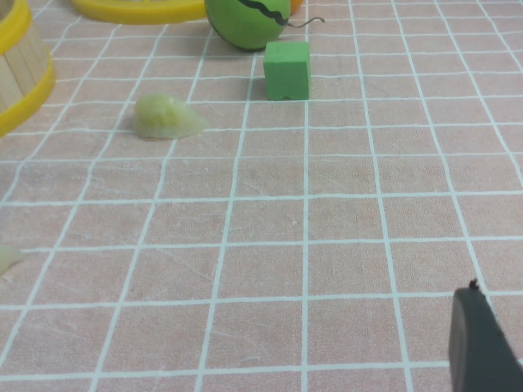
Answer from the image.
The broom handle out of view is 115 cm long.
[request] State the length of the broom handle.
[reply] 115 cm
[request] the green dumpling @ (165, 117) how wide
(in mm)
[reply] 32
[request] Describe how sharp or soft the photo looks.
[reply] The photo looks slightly soft, with fine details a little blurred.
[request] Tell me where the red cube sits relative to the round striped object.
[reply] The cube is green, not red, and it sits just in front of the round striped object, slightly to its right.
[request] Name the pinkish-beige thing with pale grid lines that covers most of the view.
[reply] A checked cloth or tiled surface
